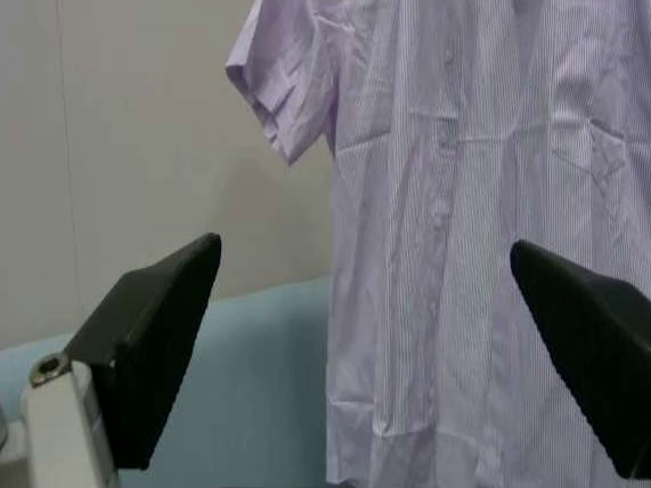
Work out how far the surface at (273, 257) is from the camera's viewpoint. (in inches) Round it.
Somewhere near 31 in.
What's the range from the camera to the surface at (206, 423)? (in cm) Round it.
Estimated at 59 cm.
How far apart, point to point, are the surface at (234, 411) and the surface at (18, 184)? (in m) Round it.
roughly 0.41 m
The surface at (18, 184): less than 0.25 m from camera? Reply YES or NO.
NO.
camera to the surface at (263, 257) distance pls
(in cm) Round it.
Looks like 78 cm.
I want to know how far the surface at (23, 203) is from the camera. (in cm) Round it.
Its depth is about 55 cm.
